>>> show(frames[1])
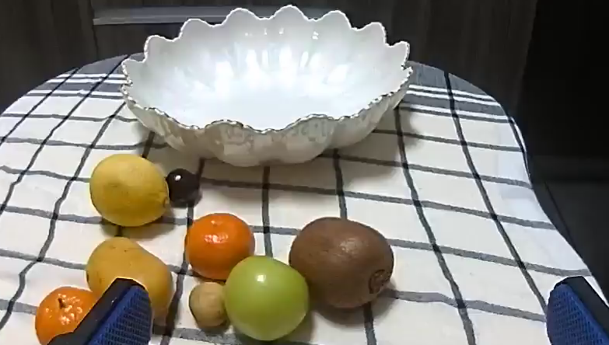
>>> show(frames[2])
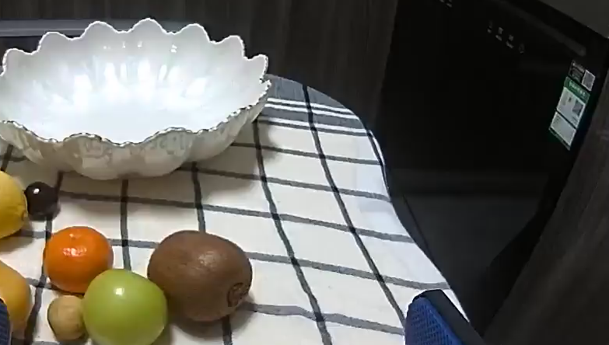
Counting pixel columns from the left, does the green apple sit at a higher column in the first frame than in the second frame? yes
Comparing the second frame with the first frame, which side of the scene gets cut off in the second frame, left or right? left
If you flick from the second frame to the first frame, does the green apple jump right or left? right
